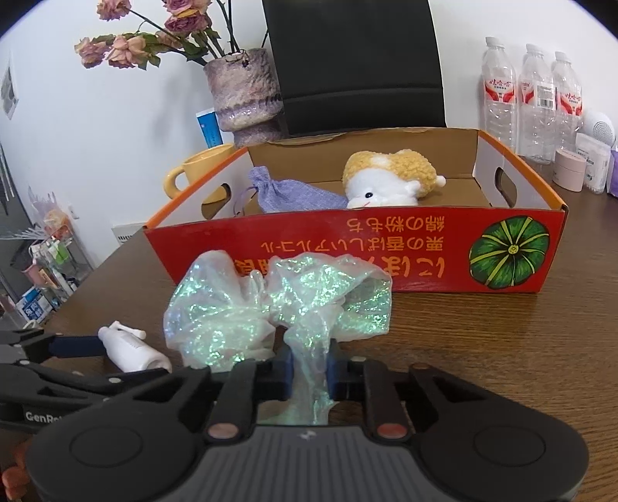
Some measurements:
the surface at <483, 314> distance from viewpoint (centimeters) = 17
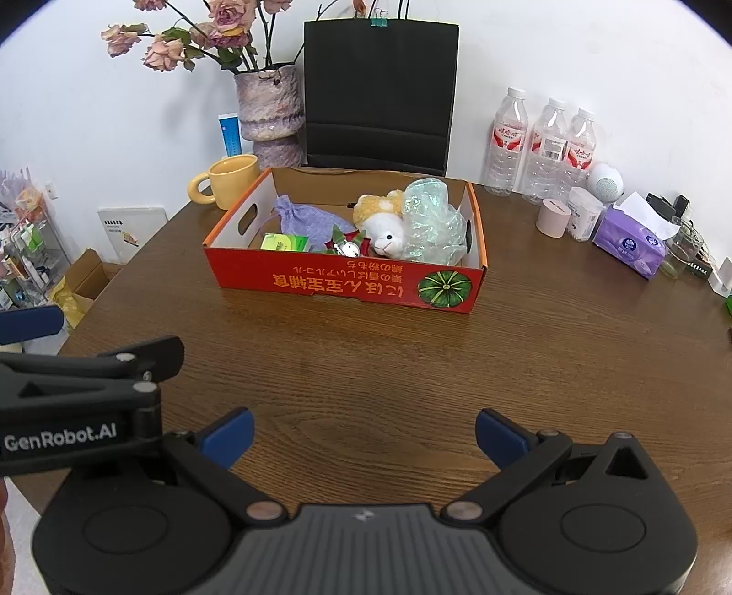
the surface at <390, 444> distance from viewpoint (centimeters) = 29
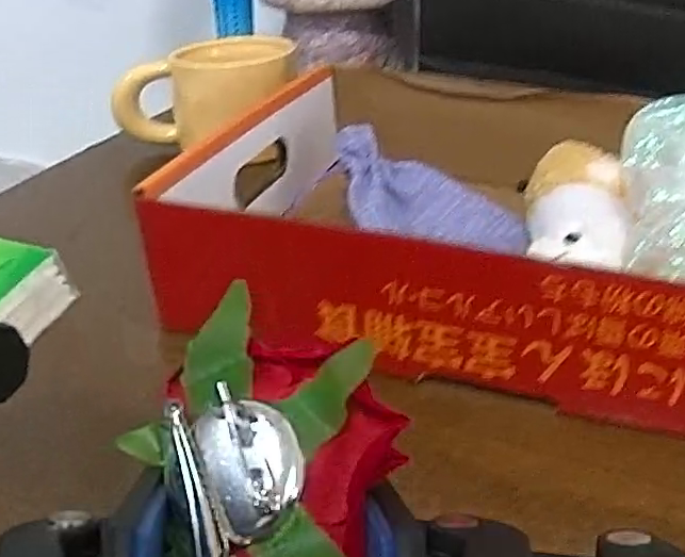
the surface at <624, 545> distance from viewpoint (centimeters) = 9
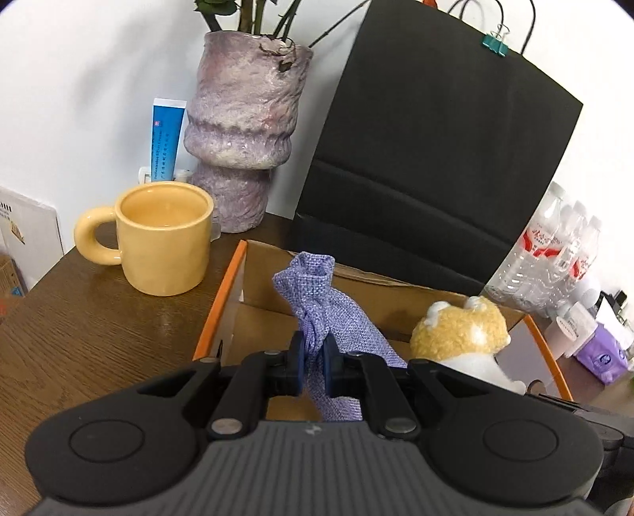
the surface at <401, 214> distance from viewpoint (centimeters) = 30
